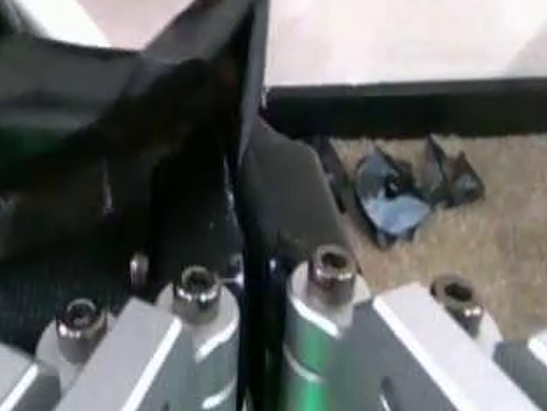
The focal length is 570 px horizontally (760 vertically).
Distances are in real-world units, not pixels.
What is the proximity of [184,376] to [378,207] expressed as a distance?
1.426 feet

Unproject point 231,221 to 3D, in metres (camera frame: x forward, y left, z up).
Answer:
(0.104, 0.008, -0.002)

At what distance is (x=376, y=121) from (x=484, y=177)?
0.335ft

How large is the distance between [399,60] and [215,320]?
0.434 meters

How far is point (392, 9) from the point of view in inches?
17.97

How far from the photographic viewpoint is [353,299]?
0.095 metres

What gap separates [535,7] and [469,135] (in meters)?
0.111

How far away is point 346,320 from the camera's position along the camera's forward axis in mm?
92

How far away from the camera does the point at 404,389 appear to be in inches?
3.18

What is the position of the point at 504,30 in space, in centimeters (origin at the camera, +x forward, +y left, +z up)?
(48.5, -17.9, 10.6)

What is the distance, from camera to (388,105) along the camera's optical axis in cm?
52.7

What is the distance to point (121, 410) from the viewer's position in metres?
0.068

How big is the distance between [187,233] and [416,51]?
42.1 centimetres

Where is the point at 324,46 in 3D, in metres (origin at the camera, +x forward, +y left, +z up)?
(0.472, -0.039, 0.098)

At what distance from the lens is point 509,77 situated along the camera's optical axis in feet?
1.727

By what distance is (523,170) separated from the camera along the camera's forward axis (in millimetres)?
559

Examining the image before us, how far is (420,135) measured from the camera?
552 millimetres

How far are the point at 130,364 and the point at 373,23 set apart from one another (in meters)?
0.420
